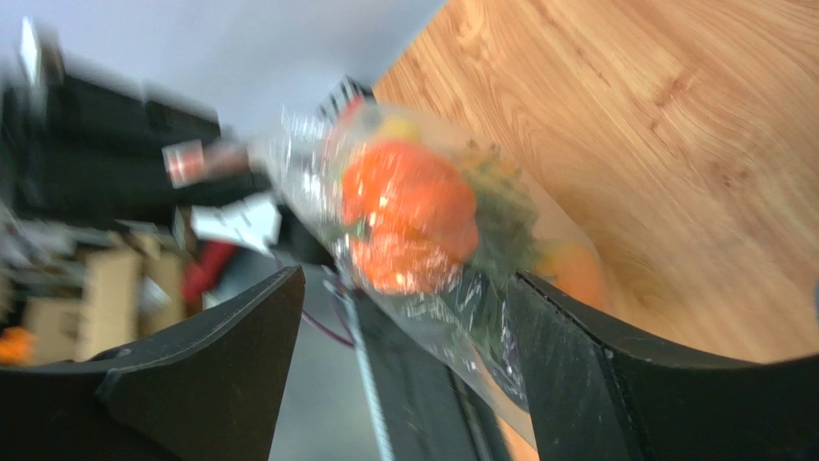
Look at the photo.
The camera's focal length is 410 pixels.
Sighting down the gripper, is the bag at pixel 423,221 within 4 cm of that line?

yes

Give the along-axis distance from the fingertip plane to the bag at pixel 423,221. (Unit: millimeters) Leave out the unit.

42

